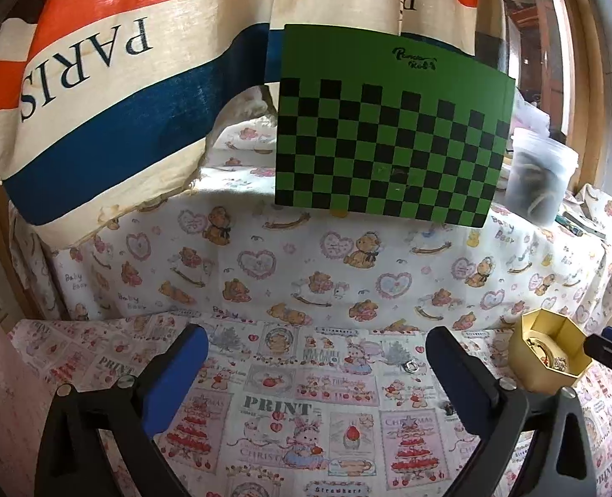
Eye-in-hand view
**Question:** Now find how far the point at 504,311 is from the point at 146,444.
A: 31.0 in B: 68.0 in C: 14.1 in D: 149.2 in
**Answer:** C

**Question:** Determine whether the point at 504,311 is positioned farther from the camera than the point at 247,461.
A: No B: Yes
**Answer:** B

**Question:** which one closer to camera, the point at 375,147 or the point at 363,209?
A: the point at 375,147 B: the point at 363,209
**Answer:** A

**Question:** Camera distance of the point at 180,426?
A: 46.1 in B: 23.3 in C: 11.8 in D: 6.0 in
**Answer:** D

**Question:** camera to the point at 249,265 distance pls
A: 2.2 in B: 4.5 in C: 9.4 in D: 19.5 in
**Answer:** C

